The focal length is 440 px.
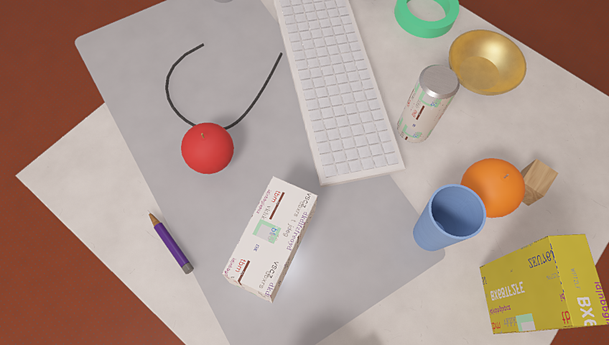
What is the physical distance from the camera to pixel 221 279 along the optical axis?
585mm

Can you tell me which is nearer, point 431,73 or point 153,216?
point 431,73

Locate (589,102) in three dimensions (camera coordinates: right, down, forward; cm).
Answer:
(47.1, -11.5, 71.7)

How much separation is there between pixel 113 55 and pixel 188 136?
24.5 centimetres

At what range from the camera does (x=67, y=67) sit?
1434 mm

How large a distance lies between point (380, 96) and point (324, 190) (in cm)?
17.9

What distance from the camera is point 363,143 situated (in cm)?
65.2

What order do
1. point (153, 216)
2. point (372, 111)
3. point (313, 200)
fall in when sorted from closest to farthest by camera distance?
point (313, 200), point (153, 216), point (372, 111)

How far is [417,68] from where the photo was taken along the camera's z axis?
0.732 metres

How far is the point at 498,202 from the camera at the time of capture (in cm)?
57.4

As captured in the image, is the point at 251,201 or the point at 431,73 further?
the point at 251,201

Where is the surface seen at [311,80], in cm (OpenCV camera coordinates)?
(1.1, -14.6, 69.6)

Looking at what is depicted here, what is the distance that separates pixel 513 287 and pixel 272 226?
0.974 feet

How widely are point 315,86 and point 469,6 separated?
3.869 feet

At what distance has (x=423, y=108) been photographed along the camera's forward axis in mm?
586

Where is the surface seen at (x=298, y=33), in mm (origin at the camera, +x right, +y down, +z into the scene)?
(-10, -234, 731)

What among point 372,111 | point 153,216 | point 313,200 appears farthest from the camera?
point 372,111

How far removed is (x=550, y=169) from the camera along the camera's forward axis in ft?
2.035

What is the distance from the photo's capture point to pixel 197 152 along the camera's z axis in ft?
1.926

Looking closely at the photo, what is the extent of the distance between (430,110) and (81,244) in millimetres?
1049

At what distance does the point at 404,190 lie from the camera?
0.646 m

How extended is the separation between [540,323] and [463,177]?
215 mm
